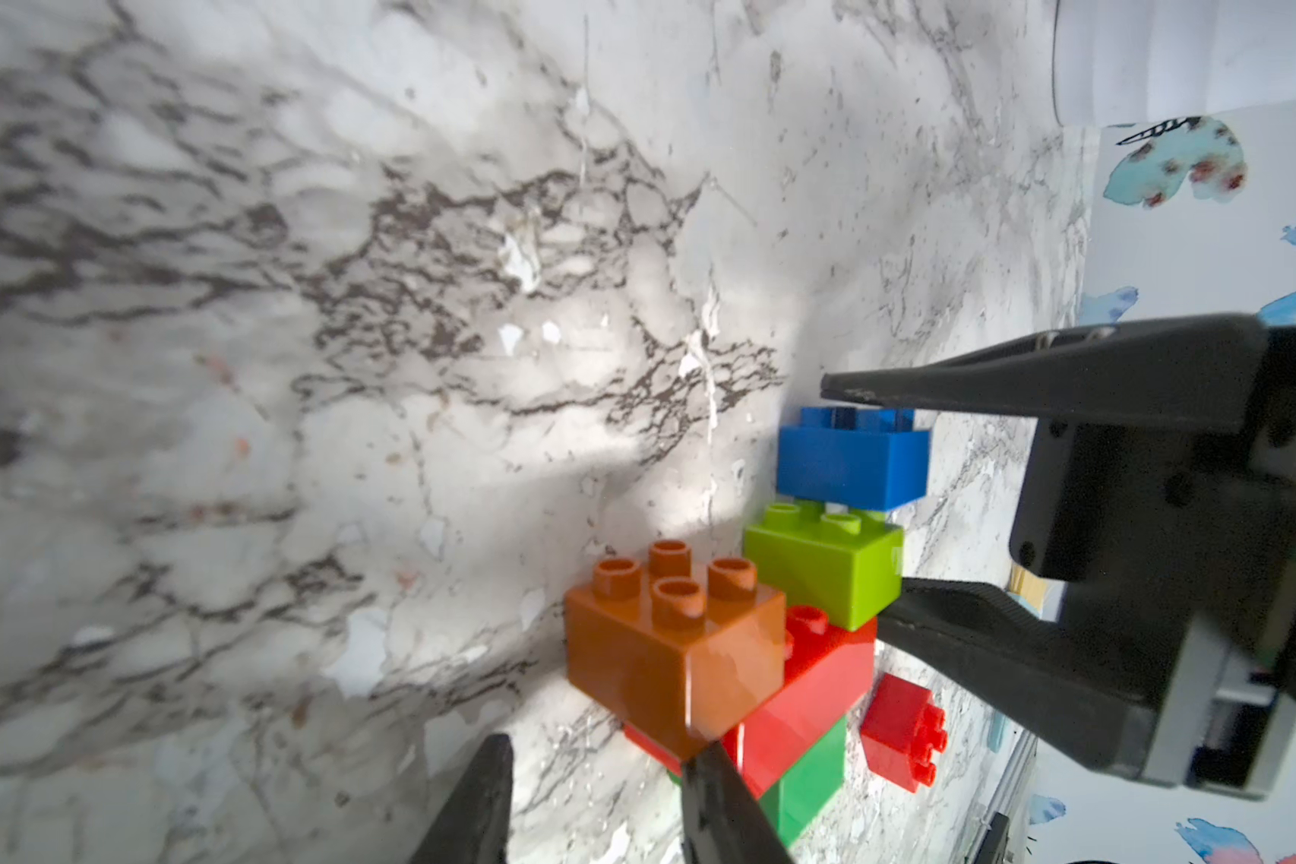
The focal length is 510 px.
Someone ordered these by distance from the lens, farthest first: the lime green brick seen at (823, 555), then the orange brick seen at (675, 634). Is that correct or wrong?
(A) wrong
(B) correct
B
If the left half of the photo were blacked out, could you still see the blue brick seen at (853, 457)?
(A) no
(B) yes
B
If the orange brick seen at (675, 634) were perfectly sharp in this shot, would any blur on the lime green brick seen at (823, 555) come from it being behind the focus or in front of the focus?
(A) in front of the focus
(B) behind the focus
B
Reading the image from its top edge downward, does the orange brick seen at (675, 634) come after the blue brick seen at (853, 457)?
(A) yes
(B) no
A
Pushing the blue brick seen at (853, 457) from its left side in the image, would it travel toward the edge or the middle of the photo?
(A) the middle
(B) the edge
B
